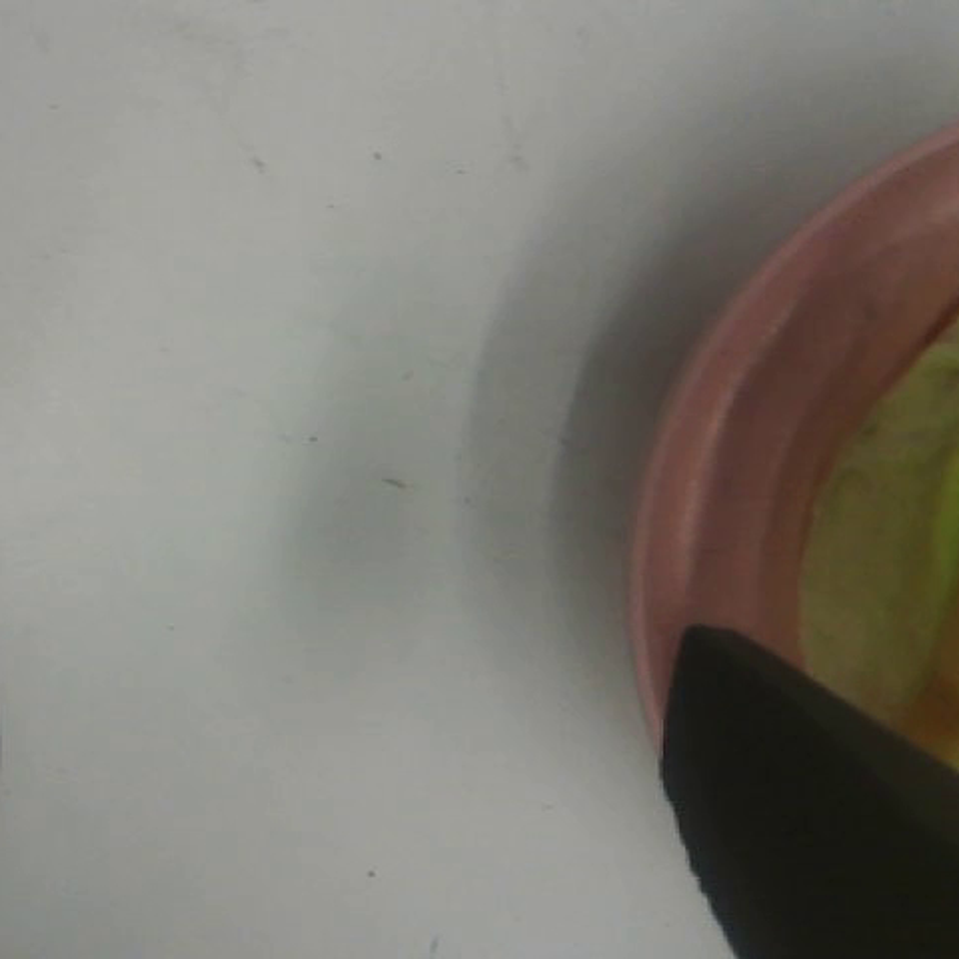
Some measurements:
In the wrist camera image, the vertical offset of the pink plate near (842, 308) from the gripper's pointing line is 1.9 centimetres up.
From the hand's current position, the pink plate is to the right.
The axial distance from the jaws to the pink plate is 11.8 centimetres.
